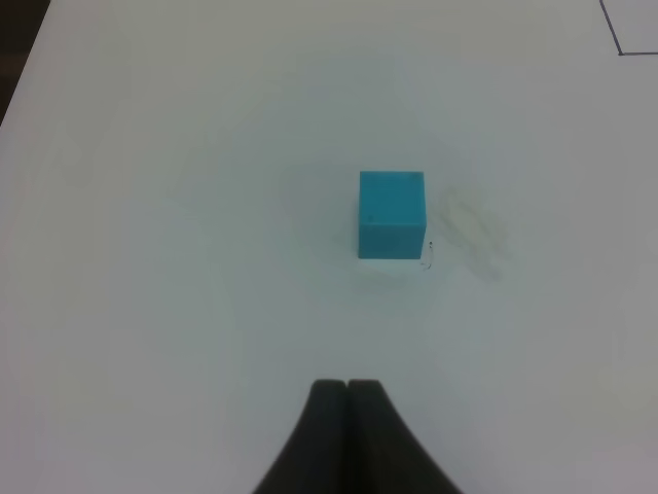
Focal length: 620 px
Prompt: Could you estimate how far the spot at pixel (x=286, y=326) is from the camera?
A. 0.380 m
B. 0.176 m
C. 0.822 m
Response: A.

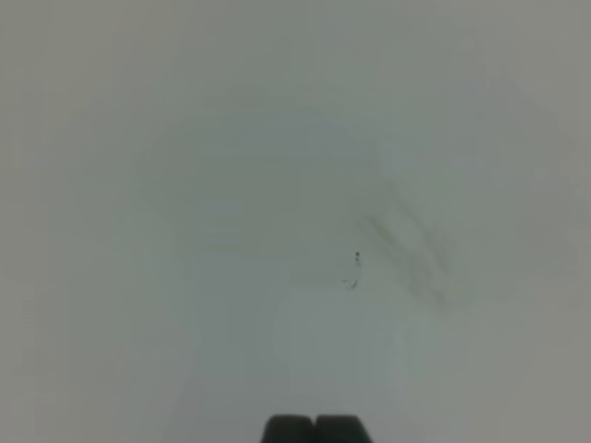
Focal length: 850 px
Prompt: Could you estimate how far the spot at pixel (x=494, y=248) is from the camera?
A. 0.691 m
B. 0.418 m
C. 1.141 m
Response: B.

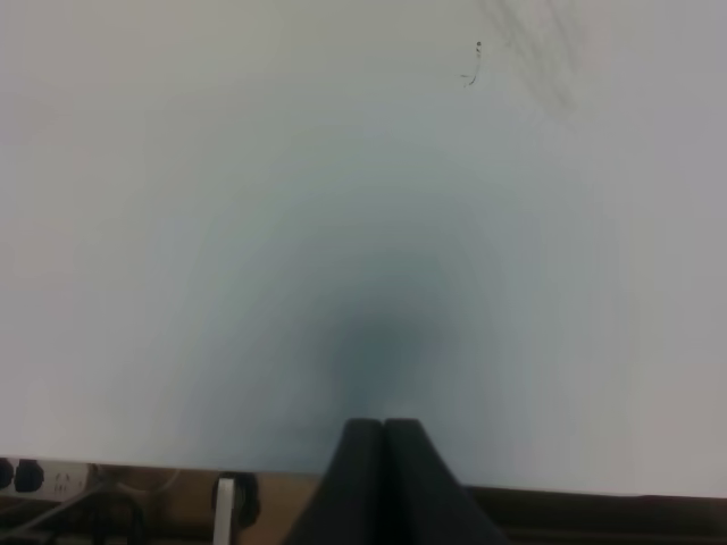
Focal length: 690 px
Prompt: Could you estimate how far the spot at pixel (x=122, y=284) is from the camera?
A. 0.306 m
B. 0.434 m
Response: A.

